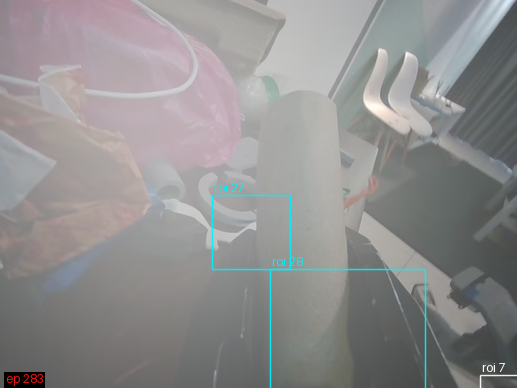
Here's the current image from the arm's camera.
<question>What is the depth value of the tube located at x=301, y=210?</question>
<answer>78 millimetres</answer>
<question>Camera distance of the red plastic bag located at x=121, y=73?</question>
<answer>215 millimetres</answer>
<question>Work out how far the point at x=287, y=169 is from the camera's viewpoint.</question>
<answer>85 millimetres</answer>
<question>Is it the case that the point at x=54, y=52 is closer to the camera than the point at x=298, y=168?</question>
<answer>nope</answer>
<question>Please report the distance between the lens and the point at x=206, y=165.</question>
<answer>298 millimetres</answer>
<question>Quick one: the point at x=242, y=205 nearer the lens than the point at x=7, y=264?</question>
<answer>nope</answer>
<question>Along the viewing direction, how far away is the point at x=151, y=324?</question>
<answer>176 millimetres</answer>
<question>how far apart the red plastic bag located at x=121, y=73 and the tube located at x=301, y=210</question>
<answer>189 millimetres</answer>
